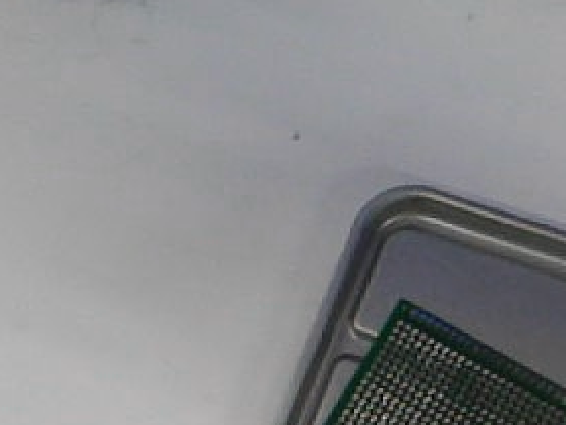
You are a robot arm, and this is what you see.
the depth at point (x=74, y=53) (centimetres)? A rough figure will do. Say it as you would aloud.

thirty-five centimetres

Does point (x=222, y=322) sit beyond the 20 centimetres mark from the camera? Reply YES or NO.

YES

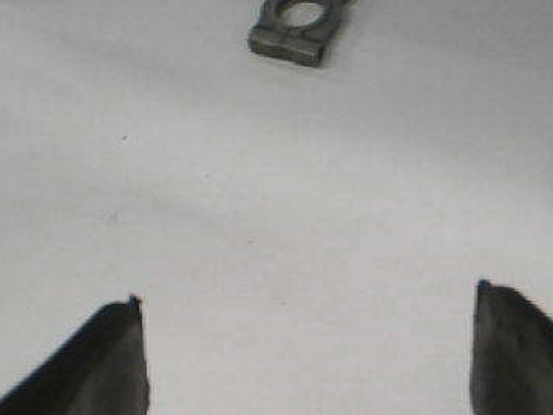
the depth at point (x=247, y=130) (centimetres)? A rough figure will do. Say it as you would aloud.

thirty-six centimetres

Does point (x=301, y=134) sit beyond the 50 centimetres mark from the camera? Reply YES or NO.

NO

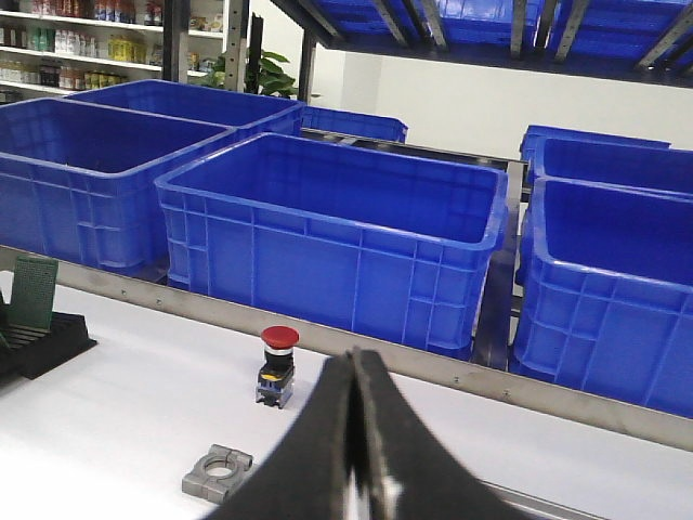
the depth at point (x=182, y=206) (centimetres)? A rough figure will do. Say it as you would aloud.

sixty-seven centimetres

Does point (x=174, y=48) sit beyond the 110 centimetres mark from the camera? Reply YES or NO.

YES

